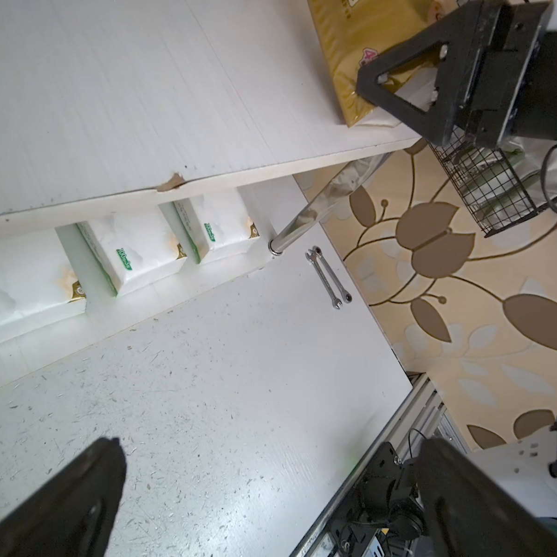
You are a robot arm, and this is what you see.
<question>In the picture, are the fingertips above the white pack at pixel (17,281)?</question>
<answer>No.</answer>
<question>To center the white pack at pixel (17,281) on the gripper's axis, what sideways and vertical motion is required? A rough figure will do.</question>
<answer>9 inches left, 2 inches down.</answer>
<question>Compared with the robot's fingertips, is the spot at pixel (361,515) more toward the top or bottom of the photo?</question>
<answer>Bottom.</answer>
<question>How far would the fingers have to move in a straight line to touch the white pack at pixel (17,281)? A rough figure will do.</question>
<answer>~12 inches.</answer>
